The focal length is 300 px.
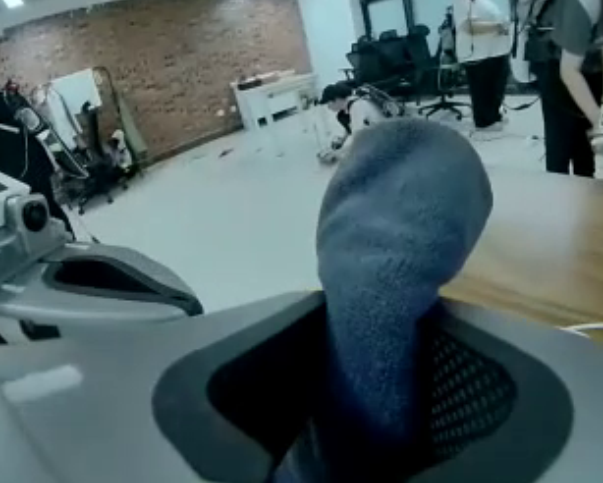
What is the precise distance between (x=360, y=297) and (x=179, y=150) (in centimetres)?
507.0

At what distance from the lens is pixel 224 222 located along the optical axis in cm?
227.9

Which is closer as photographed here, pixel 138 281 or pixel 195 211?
pixel 138 281

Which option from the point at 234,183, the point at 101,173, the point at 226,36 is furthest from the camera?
the point at 226,36

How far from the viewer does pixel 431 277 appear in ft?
0.27

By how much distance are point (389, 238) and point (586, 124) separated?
159.1 centimetres

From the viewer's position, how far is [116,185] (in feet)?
12.57

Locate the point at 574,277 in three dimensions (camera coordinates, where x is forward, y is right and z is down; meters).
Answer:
(0.235, 0.272, 0.058)

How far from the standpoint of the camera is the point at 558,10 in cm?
63.3

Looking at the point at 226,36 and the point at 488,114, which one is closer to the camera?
the point at 488,114

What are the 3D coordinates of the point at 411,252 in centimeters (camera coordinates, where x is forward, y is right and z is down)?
(8.1, 3.0, 0.4)

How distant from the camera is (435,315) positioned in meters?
0.09

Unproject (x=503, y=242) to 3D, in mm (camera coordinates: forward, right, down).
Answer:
(313, 241, 14)

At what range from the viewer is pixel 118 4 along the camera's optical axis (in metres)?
3.25

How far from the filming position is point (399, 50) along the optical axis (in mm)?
3520

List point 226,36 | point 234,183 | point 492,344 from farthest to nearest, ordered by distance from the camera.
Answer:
point 226,36, point 234,183, point 492,344

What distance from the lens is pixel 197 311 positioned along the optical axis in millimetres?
149

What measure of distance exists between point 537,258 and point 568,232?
6.5cm

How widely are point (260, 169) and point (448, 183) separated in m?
3.05

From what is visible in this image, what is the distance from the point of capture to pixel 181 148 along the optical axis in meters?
4.56

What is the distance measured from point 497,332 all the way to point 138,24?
17.297 ft

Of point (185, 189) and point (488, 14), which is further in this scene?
point (185, 189)

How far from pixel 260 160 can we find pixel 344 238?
333.8cm
